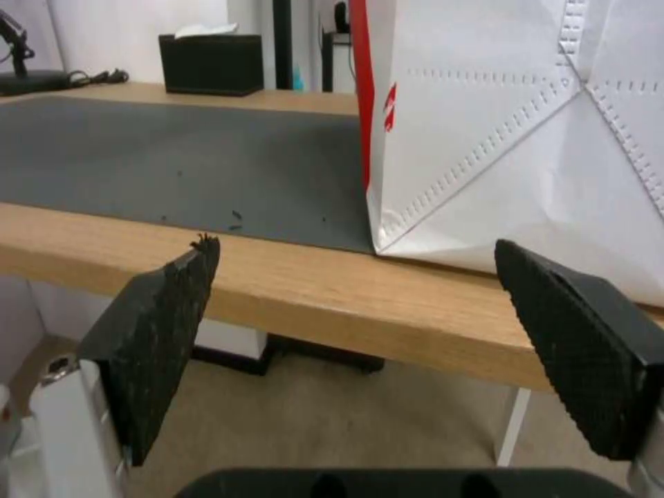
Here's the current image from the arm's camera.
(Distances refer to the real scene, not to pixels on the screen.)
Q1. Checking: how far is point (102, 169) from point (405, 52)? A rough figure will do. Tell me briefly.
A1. That's roughly 0.38 meters.

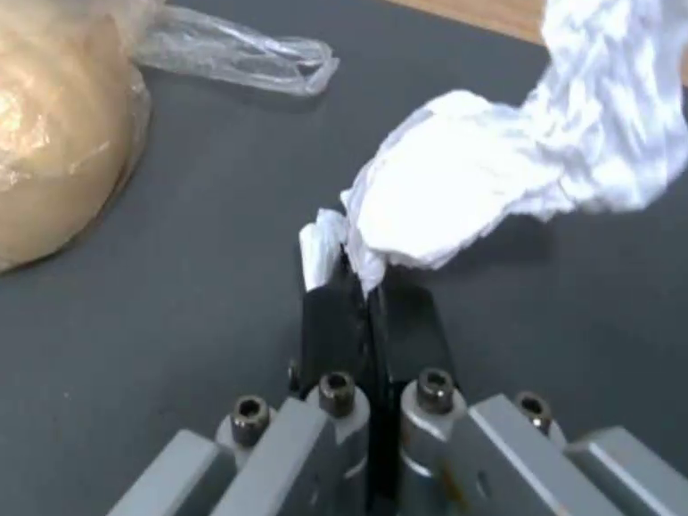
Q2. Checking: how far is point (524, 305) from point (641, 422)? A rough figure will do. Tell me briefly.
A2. That's roughly 0.04 meters.

